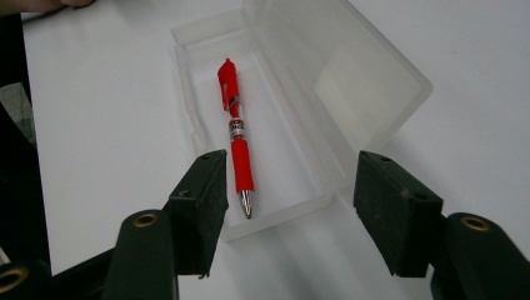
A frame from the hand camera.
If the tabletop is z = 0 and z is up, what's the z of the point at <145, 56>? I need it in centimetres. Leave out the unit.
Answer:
0.0
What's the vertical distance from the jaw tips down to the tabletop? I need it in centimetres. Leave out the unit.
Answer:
6.3
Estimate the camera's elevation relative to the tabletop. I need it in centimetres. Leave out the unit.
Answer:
16.1
